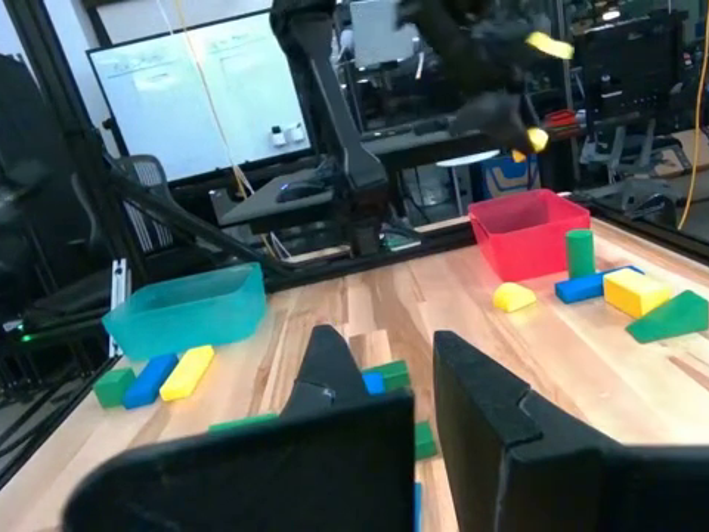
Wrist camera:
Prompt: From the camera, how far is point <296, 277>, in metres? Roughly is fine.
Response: roughly 0.78 m

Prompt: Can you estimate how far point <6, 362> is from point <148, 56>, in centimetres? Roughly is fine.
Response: roughly 199 cm

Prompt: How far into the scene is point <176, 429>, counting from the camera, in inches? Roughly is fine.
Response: roughly 18 in

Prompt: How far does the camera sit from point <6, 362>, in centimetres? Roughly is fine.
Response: roughly 287 cm

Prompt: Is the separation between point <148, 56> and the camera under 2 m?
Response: no

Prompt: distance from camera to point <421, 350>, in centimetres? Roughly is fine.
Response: roughly 49 cm

